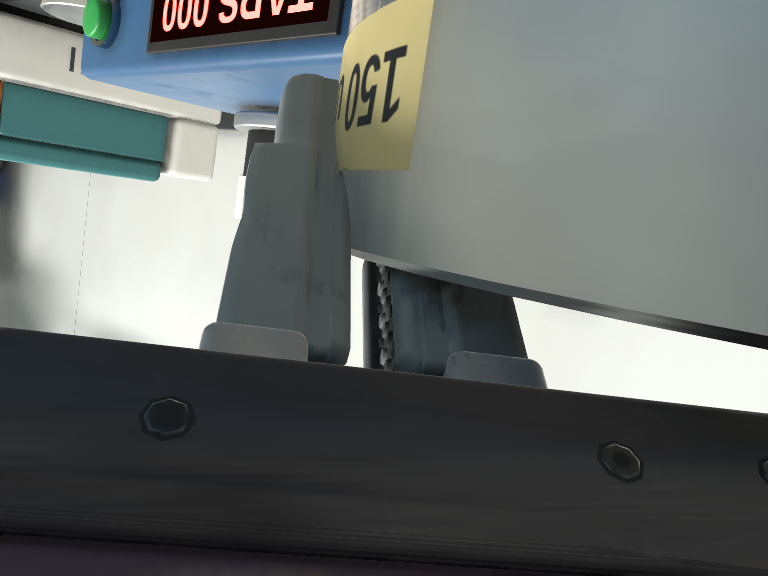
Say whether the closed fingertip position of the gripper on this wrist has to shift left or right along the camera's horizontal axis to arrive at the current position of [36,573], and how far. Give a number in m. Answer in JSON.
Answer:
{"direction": "left", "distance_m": 0.018}

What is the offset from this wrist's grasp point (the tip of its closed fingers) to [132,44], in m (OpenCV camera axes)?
(-0.131, -0.101, 0.227)

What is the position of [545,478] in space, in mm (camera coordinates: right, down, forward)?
(15, 18, 65)

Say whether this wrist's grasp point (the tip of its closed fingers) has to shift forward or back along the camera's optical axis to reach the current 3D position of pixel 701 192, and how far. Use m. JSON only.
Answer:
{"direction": "back", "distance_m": 0.086}

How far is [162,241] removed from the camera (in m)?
1.31

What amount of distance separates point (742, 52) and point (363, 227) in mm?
55

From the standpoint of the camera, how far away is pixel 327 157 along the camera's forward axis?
11.7 centimetres

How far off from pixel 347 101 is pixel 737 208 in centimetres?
6.9

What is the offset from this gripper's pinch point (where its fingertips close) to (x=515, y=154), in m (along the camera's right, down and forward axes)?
(0.021, 0.017, -0.073)

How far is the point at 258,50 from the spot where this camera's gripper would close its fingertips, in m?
0.17

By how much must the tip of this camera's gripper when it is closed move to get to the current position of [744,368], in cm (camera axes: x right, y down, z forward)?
(32.1, 10.2, 45.5)

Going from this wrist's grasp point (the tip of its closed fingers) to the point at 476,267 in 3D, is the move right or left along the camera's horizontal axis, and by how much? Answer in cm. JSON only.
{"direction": "right", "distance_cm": 1.7}

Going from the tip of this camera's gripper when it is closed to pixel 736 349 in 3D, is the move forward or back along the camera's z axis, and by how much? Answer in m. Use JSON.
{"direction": "forward", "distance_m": 0.460}

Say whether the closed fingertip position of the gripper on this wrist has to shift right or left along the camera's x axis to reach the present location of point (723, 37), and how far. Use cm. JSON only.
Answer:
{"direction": "right", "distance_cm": 3.7}

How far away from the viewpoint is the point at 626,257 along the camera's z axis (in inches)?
2.69

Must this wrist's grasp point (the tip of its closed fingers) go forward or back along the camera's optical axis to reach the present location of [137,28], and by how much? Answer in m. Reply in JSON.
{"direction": "forward", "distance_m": 0.223}

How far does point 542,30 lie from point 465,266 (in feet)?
0.09

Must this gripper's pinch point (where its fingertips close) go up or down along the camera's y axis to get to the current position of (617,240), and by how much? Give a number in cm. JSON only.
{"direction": "down", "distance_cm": 2.7}

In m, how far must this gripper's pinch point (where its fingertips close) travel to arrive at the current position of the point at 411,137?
0.06

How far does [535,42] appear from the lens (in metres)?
0.08
